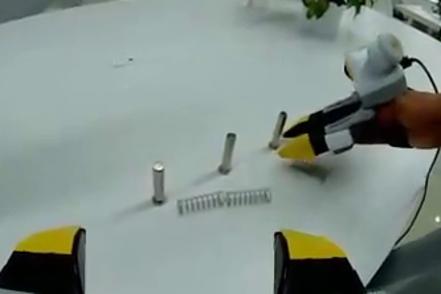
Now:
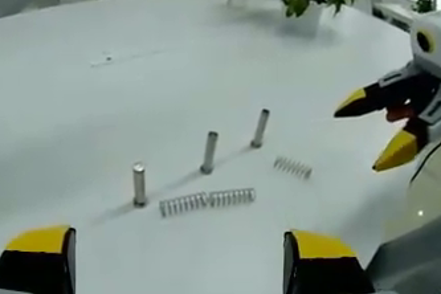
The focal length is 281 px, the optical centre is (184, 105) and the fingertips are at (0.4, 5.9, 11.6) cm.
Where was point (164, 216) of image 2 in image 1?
[182, 214]
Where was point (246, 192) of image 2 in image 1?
[263, 193]
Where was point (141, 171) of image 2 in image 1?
[160, 170]
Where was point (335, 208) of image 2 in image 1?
[349, 211]
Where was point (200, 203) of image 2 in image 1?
[217, 202]
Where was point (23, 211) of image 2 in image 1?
[42, 208]
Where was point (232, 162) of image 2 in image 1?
[250, 163]
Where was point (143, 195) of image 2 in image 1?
[162, 193]
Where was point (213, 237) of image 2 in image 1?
[228, 236]
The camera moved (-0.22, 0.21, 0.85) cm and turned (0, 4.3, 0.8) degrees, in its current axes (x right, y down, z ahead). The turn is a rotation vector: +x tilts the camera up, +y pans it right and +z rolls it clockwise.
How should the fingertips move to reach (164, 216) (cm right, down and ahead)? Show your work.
Same point in image 1: (182, 214)
Lens distortion: small
Corrected for the turn = (182, 214) rotated by (0, -4.3, -0.8) degrees = (162, 215)
Disparity in x = 162 - 164 = -2 px, too small to triangulate
Depth by eye ≈ 28.0 cm
Right of the camera ≈ -2.1 cm
Down from the camera ≈ 11.8 cm
Offset = (right, down, depth) - fingertips = (-2.1, 11.8, 28.0) - (0.4, 5.9, 11.6) = (-2.5, 5.9, 16.4) cm
If I closed now, would that point be between the fingertips? no
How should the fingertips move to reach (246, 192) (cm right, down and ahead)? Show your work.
Same point in image 1: (263, 193)
Lens distortion: small
Corrected for the turn = (263, 193) rotated by (0, -4.3, -0.8) degrees = (242, 190)
Disparity in x = 242 - 246 = -4 px, too small to triangulate
Depth by eye ≈ 30.5 cm
Right of the camera ≈ 7.1 cm
Down from the camera ≈ 10.0 cm
Offset = (right, down, depth) - fingertips = (7.1, 10.0, 30.5) - (0.4, 5.9, 11.6) = (6.7, 4.1, 18.9) cm
If I closed now, would that point be between the fingertips? no
